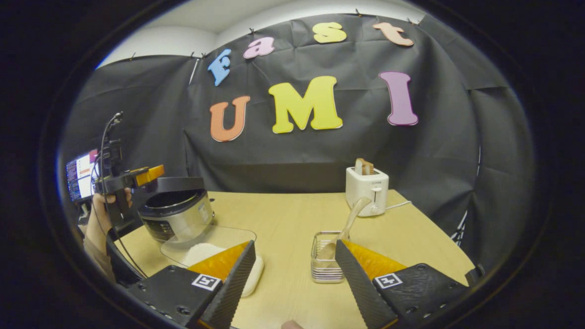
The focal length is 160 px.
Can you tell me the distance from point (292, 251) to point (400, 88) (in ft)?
2.84

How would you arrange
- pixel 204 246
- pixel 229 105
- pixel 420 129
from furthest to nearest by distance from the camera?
pixel 229 105 > pixel 420 129 > pixel 204 246

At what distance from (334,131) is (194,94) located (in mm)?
1128

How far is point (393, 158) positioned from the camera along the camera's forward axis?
2.165 ft

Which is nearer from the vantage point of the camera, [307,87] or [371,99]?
[371,99]

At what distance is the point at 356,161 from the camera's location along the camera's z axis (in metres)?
0.65

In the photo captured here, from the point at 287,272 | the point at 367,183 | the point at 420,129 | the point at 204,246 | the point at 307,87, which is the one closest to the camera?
the point at 287,272

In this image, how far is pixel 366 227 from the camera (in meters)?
0.44

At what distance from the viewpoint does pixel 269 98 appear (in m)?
0.83

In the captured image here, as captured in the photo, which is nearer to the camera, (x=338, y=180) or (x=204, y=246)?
(x=204, y=246)

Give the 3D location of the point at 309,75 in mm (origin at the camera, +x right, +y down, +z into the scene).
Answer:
(85, -540, 736)

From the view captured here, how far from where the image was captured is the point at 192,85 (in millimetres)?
1005

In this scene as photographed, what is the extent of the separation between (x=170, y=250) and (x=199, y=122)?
0.98 meters

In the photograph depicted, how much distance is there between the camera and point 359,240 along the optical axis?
381 millimetres

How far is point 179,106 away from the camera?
95.8cm

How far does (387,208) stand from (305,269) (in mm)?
429

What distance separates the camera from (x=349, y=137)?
705 mm

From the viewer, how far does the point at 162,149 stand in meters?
0.81

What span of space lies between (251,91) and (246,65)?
0.28 metres

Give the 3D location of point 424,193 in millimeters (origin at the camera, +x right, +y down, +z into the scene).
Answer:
(664, 156, 600)

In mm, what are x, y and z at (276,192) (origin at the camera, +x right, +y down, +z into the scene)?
(-90, 175, 884)

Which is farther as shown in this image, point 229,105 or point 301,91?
point 229,105

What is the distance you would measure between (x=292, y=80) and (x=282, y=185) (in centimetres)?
65.3
